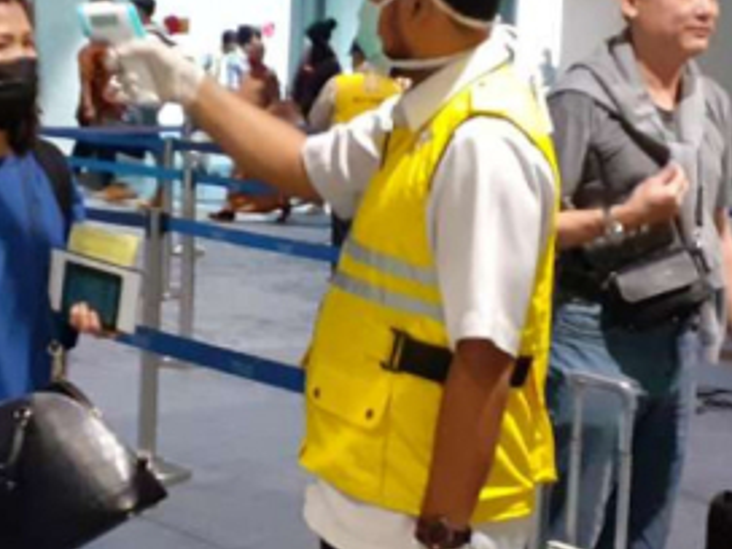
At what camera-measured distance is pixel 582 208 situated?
136 inches

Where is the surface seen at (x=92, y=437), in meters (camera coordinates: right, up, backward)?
(-0.41, -0.25, -2.73)

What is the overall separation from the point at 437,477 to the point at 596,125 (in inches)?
56.7

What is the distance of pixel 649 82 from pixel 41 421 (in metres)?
1.47

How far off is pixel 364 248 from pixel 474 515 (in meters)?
0.37

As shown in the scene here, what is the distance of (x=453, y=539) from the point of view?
2.17 meters

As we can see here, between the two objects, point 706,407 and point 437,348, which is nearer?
point 437,348

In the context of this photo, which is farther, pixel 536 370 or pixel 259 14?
pixel 259 14

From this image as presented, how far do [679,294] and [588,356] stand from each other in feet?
0.73

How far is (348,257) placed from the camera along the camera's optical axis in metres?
2.28

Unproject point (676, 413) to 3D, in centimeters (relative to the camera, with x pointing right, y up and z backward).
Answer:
(64, -29, -361)

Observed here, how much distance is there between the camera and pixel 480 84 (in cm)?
221

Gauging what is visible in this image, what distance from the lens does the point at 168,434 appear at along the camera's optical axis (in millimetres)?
7111

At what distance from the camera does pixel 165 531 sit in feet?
18.6

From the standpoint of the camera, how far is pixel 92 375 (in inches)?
327

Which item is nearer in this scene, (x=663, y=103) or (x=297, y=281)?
(x=663, y=103)

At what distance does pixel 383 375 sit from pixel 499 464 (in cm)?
21

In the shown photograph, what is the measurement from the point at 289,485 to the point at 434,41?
421 cm

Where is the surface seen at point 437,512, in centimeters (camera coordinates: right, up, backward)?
(9, -29, -216)

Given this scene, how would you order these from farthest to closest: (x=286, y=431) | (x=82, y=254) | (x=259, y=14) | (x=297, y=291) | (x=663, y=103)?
(x=259, y=14) → (x=297, y=291) → (x=286, y=431) → (x=663, y=103) → (x=82, y=254)

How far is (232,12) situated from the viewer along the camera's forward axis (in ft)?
64.6

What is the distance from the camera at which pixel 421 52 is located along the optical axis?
227cm

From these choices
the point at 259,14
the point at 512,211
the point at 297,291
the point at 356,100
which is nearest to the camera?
the point at 512,211
